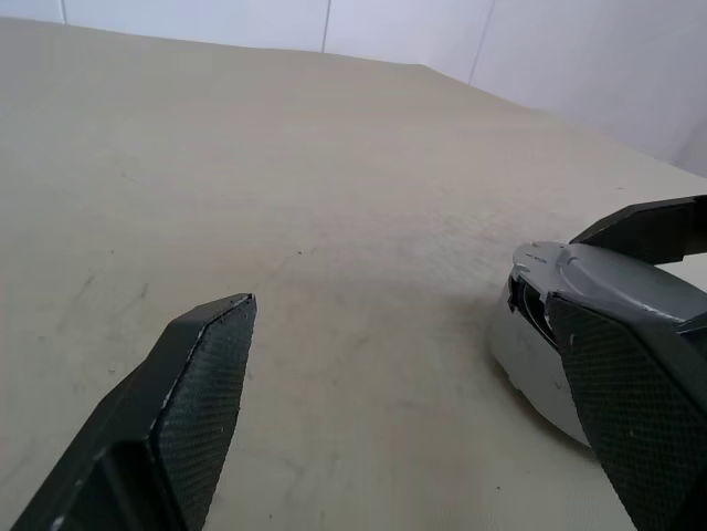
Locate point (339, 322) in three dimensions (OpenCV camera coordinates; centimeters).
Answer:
(-0.7, 2.3, 18.5)

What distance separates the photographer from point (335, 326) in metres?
0.18

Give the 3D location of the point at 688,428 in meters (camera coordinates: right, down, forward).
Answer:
(0.047, 0.023, 0.061)

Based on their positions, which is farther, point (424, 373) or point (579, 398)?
point (424, 373)

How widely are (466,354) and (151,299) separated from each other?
0.13 m

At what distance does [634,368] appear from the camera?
0.07 meters

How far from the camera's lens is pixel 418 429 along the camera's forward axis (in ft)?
0.48

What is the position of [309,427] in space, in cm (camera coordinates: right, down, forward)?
(-1.5, 5.1, 14.0)

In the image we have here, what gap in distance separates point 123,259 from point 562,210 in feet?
1.04

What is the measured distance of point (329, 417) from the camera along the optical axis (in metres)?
0.14

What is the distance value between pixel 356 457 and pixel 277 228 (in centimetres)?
14.1

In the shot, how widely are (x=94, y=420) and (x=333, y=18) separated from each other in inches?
33.92

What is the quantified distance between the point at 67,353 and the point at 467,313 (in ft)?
0.54

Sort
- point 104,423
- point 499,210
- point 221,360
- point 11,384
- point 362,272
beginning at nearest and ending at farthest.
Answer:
1. point 104,423
2. point 221,360
3. point 11,384
4. point 362,272
5. point 499,210

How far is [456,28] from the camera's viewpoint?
842 mm

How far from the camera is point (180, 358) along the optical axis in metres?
0.07

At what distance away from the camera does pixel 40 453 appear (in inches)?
4.59

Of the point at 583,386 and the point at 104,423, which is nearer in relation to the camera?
the point at 104,423

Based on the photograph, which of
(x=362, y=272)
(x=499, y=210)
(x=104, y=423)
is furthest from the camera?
(x=499, y=210)

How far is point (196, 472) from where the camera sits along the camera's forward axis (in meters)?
0.07

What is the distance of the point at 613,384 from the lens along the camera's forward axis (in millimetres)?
76

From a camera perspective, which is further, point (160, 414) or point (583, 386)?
point (583, 386)
